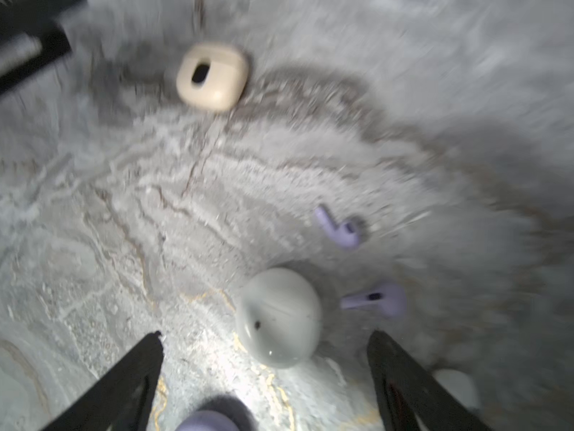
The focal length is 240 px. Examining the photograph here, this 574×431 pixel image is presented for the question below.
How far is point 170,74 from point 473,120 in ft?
0.74

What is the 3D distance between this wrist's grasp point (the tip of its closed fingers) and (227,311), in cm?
6.7

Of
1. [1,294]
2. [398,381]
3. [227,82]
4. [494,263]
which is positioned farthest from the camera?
[1,294]

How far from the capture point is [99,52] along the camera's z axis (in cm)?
22.1

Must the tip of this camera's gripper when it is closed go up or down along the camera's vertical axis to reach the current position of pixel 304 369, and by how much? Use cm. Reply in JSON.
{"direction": "down", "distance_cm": 3.5}

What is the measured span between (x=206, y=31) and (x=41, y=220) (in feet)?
0.71

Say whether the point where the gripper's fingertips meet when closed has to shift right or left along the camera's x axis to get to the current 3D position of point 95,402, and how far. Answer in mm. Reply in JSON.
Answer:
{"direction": "left", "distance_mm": 40}

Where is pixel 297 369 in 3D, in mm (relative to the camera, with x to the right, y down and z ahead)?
(5, 83, 143)

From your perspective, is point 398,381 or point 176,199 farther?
point 176,199

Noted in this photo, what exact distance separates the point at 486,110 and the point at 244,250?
0.17 metres

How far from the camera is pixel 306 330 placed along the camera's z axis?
12.8 centimetres

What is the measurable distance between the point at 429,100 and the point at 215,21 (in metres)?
0.18

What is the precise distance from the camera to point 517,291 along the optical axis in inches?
5.28

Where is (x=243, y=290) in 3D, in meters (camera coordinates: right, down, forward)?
(-0.027, 0.041, 0.142)

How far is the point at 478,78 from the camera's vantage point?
0.16 metres

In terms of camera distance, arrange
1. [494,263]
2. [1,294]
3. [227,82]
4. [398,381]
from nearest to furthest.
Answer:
[398,381]
[494,263]
[227,82]
[1,294]

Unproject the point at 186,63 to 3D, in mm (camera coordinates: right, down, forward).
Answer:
(-76, -106, 170)

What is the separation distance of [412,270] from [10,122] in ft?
1.30

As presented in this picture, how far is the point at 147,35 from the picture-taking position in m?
0.21

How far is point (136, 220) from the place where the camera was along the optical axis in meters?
0.18

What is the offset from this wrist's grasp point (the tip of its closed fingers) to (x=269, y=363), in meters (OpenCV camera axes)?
(0.000, 0.025, 0.034)

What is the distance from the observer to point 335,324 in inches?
5.66

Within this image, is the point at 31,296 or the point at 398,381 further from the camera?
the point at 31,296

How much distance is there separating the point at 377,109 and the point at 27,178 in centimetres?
31.4

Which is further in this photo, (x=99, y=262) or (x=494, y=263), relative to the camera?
(x=99, y=262)

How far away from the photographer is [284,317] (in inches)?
5.10

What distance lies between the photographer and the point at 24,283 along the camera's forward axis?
18.6 cm
